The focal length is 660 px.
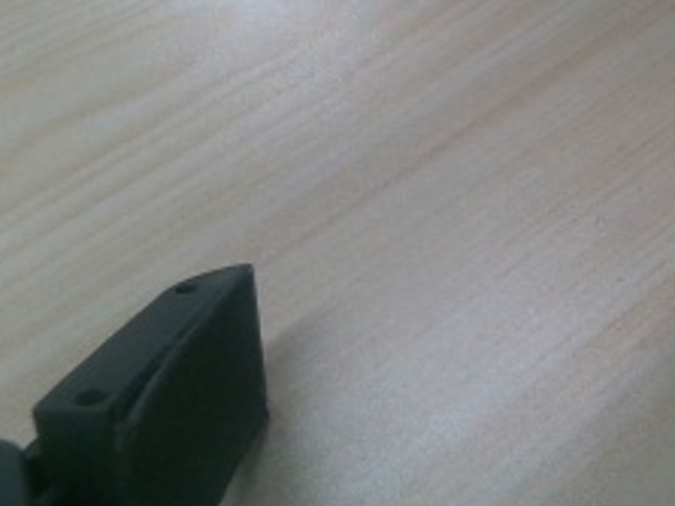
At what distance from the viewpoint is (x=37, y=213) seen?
14.0 cm

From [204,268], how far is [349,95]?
0.048 m

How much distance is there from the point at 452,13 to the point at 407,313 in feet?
0.249

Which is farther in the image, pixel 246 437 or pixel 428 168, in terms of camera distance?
pixel 428 168

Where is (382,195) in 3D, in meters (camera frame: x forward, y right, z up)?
(0.132, 0.009, 0.011)

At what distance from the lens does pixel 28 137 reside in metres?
0.149

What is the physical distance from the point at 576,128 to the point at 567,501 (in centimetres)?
7.6

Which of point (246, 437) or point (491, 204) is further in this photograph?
point (491, 204)

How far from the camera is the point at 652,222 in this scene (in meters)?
0.121

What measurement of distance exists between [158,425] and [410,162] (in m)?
0.082

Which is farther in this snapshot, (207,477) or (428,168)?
(428,168)

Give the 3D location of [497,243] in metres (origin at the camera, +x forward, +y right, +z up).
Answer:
(0.124, 0.031, 0.002)

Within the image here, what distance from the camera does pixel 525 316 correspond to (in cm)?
11.6

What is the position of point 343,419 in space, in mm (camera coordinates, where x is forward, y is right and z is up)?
(112, 1, -28)

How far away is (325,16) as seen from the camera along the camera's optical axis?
15.6 cm

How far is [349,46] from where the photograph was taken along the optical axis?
15.1 centimetres

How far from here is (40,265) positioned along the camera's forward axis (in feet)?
0.440

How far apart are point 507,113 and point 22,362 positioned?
0.103m

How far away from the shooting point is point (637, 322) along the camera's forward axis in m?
0.113

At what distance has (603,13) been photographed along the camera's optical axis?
0.484ft

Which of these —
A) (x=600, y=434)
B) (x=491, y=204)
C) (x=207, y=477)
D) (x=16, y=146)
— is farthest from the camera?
(x=16, y=146)

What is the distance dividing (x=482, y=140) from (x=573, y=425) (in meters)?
0.061

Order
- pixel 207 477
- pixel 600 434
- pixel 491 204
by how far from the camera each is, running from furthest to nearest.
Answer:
pixel 491 204 → pixel 600 434 → pixel 207 477
